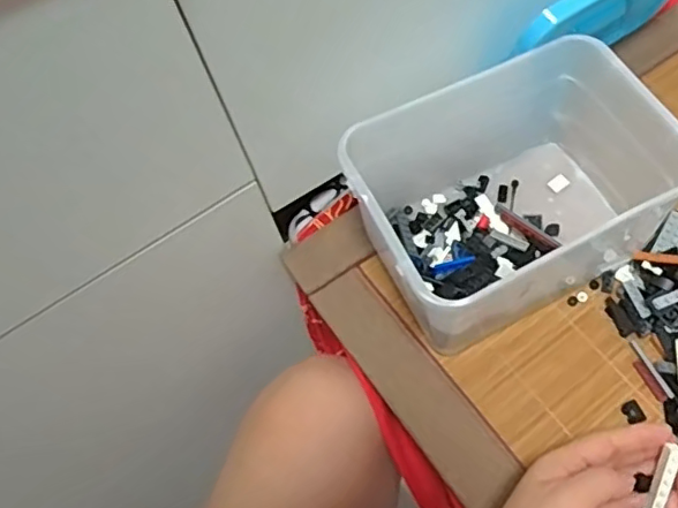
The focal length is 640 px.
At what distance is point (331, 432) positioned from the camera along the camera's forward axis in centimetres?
47.7

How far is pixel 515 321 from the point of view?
1.575 ft

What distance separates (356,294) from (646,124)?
25.3 cm

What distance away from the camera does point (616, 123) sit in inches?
18.54

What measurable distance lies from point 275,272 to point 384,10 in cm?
23.4

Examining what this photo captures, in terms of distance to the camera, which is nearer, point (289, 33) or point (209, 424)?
point (289, 33)

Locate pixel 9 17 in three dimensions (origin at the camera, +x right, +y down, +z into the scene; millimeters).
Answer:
(-150, -110, 317)

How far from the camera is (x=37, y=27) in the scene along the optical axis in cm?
32.1

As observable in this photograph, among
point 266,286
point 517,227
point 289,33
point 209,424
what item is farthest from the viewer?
point 209,424

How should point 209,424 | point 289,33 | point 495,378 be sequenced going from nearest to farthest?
point 289,33 → point 495,378 → point 209,424

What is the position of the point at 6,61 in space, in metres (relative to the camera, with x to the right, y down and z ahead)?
(-0.155, -0.091, 0.324)

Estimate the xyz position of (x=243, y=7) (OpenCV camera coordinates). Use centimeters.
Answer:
(-5.5, -14.5, 38.2)

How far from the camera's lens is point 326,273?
0.524m

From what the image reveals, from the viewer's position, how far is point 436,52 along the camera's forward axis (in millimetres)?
513

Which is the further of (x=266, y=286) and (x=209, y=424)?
(x=209, y=424)

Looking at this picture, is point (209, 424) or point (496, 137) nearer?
point (496, 137)

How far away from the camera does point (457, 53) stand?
0.523 metres

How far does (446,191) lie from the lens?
0.545 m

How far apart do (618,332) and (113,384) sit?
398mm

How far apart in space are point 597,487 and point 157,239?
12.59 inches

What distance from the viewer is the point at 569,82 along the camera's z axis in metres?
0.493

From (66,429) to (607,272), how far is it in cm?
44.3

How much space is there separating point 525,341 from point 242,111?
262 mm
